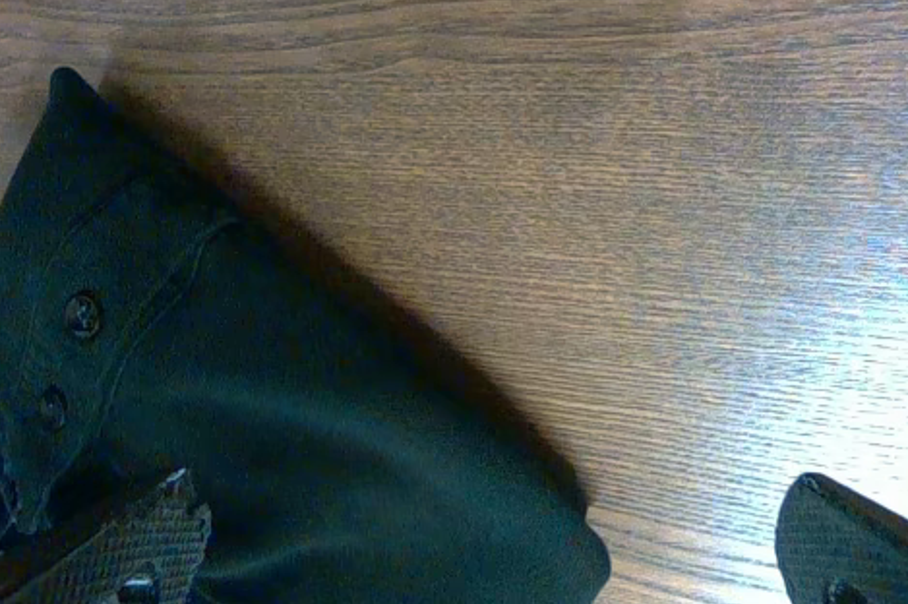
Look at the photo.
Question: Is the black garment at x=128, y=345 on the left or right of the gripper as seen in the photo? Return JSON.
Answer: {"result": "left"}

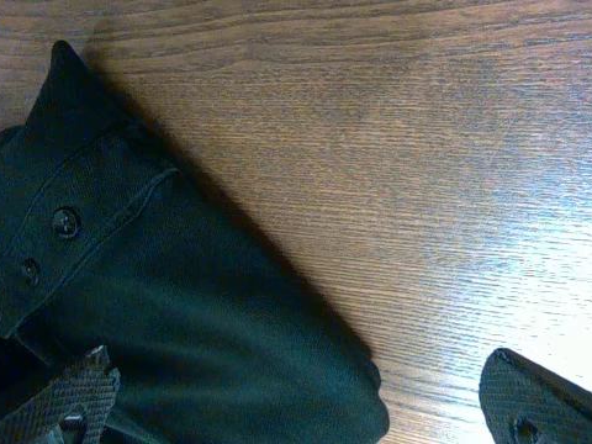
Question: Is the black garment at x=72, y=246 on the left or right of the gripper as seen in the photo? Return JSON.
Answer: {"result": "left"}

